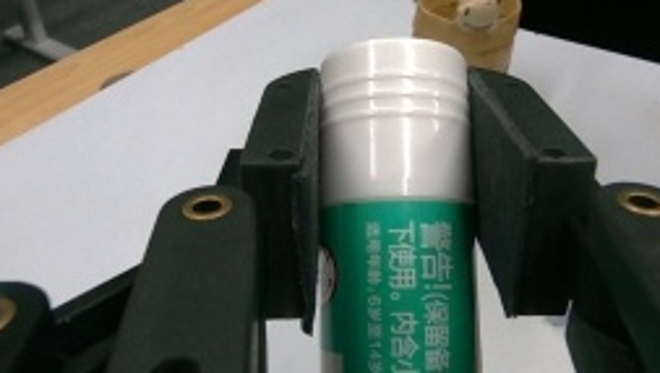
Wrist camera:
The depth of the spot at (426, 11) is 0.364 metres.
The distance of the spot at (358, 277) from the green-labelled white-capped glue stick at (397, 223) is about 0.011 metres.
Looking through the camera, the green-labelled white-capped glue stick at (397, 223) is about 0.091 metres away.
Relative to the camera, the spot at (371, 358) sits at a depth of 0.089 metres.
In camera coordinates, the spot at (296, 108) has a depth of 0.093 metres.
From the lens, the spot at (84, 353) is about 0.072 metres away.
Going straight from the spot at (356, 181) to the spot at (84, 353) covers 0.046 metres.
